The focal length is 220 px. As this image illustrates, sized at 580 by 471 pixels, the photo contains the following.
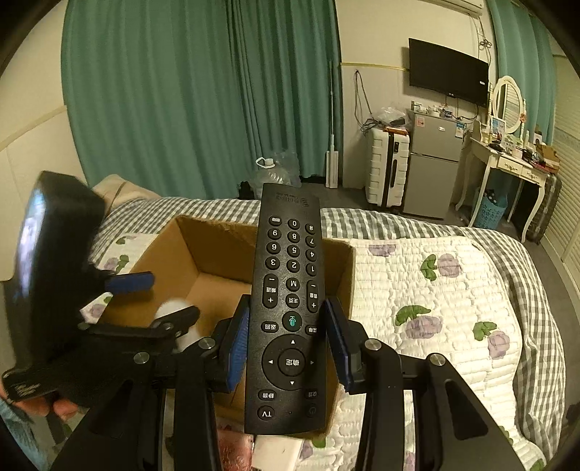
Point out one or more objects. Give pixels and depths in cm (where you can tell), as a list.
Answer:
- box [203, 253]: 28.4 cm
- white floral quilt [435, 290]: 26.2 cm
- black TV remote [290, 290]: 11.3 cm
- blurred white bottle [170, 308]

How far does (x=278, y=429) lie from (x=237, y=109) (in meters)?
2.136

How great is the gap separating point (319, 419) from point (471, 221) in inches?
74.41

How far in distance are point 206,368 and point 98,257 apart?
49.5cm

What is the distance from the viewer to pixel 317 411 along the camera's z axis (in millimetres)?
85

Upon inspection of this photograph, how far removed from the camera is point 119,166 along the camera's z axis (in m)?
0.850

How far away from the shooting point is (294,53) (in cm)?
136.9

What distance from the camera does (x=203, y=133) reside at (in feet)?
4.529

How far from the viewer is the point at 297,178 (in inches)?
76.77

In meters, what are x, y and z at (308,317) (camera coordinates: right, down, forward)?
(0.009, 0.037, 0.109)

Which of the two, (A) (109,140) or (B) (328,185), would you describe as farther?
(B) (328,185)

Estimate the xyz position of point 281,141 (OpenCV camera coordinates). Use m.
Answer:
(-0.072, -0.955, 1.950)

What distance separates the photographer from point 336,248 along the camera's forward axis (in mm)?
226

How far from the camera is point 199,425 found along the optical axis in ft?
0.131

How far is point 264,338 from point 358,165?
1.999 metres

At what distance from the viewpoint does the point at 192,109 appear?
3.945ft

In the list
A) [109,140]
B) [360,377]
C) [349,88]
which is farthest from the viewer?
[349,88]

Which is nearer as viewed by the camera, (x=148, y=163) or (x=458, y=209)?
(x=148, y=163)
